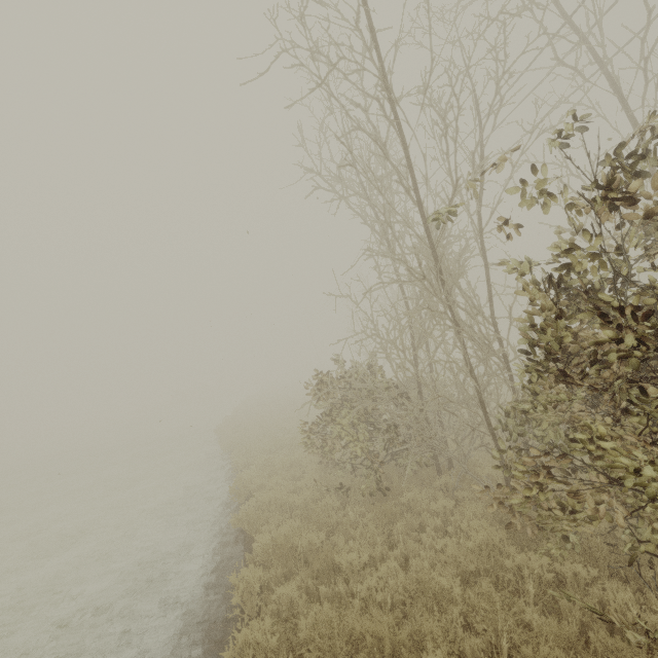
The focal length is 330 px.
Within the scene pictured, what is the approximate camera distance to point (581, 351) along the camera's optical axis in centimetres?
401

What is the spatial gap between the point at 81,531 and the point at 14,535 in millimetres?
3074

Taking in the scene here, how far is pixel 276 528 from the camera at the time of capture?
293 inches

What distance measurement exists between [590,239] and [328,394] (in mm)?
6604

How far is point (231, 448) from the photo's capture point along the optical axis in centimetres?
1623

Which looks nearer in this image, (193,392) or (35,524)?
(35,524)

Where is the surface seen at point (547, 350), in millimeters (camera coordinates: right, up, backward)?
(1916, -185, -2885)

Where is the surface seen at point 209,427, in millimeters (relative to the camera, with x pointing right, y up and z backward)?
(-9938, -8146, -27297)

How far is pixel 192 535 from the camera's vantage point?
8781 mm

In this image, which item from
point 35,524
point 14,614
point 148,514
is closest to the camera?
point 14,614

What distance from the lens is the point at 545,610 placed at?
438 cm

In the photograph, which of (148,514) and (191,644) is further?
(148,514)

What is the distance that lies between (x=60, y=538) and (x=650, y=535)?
49.4ft

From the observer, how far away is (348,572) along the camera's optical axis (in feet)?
18.0

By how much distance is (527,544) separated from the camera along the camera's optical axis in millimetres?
5480

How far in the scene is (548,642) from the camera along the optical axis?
140 inches

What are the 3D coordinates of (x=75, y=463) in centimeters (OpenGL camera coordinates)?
(-1692, -896, -2197)

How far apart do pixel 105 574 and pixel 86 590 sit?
0.51 metres

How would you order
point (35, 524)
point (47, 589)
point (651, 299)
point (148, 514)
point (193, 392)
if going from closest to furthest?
point (651, 299) < point (47, 589) < point (148, 514) < point (35, 524) < point (193, 392)

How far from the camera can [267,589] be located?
5723mm

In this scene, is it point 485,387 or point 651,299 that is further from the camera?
point 485,387
